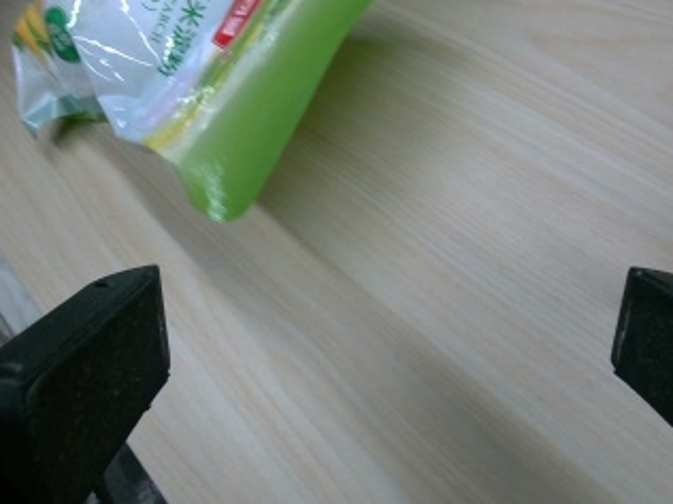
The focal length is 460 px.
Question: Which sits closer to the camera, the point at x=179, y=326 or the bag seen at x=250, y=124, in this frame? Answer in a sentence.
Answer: The bag seen at x=250, y=124 is nearer.

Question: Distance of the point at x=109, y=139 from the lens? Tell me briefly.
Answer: Approximately 0.25 metres.

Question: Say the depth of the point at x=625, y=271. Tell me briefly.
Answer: Depth: 0.16 metres.

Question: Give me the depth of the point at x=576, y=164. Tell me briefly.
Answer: Depth: 0.18 metres.

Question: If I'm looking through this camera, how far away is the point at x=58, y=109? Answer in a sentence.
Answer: It's about 0.24 metres away.

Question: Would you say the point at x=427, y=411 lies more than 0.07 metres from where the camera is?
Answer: yep

